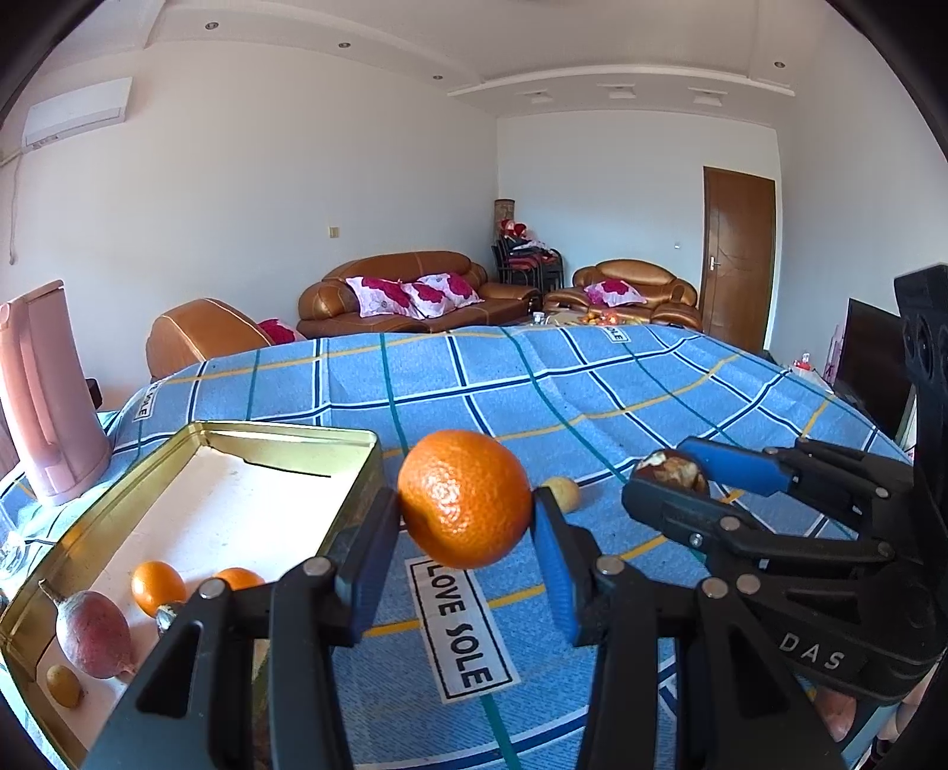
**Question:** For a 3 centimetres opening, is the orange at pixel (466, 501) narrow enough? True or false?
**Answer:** false

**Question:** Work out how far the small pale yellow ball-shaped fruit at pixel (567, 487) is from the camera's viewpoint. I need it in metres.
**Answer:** About 0.233 metres.

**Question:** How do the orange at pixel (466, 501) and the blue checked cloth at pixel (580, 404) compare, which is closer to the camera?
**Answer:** The orange, by the look of it.

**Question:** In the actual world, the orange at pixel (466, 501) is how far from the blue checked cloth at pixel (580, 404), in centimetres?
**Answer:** That's roughly 29.8 centimetres.

